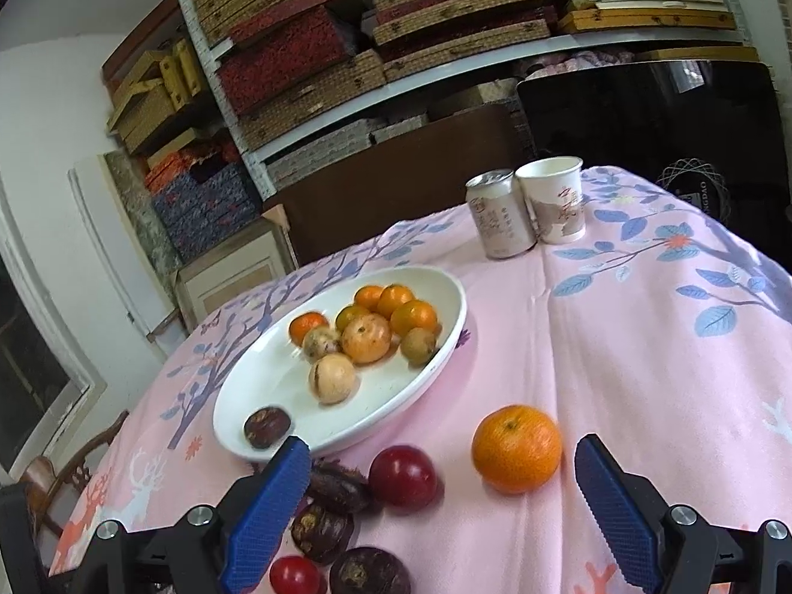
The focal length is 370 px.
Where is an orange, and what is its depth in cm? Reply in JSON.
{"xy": [517, 443], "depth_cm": 16.8}
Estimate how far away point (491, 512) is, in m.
0.180
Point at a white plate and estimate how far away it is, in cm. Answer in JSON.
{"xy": [270, 373], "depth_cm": 36.6}
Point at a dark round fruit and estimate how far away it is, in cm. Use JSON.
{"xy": [370, 584], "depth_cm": 14.5}
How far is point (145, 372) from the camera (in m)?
1.125
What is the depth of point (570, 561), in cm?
14.0
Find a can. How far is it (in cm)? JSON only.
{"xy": [493, 195], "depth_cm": 36.5}
